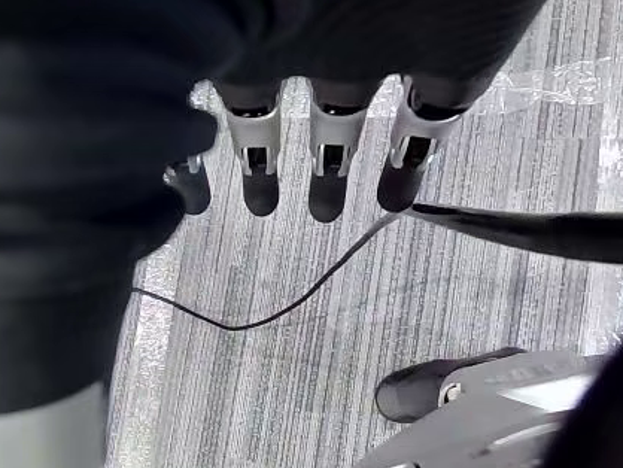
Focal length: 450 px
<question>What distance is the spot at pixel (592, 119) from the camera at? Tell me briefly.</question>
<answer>Maybe 59.4 cm.</answer>
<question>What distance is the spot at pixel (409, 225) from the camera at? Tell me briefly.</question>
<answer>Maybe 59.4 cm.</answer>
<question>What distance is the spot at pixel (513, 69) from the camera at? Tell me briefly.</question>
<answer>Maybe 62.1 cm.</answer>
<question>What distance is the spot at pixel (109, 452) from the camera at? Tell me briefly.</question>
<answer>Maybe 59.8 cm.</answer>
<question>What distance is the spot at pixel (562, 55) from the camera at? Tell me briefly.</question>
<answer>Maybe 61.3 cm.</answer>
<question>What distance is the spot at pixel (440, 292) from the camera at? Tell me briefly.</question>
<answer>Maybe 57.1 cm.</answer>
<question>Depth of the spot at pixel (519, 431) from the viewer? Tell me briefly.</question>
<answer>The spot at pixel (519, 431) sits about 12.5 cm away.</answer>
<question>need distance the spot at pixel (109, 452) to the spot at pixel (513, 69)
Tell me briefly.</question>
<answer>Roughly 74.6 cm.</answer>
